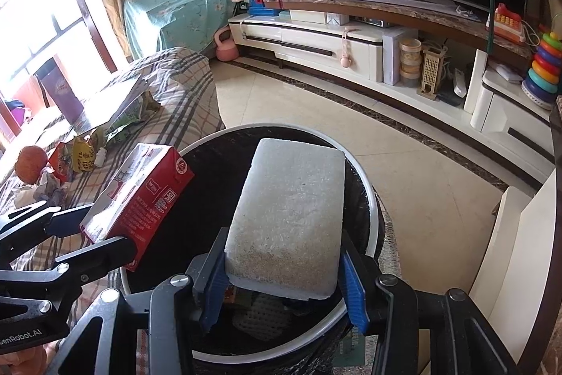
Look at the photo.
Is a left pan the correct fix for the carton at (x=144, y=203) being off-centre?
Yes.
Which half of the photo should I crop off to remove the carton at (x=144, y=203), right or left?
Left.
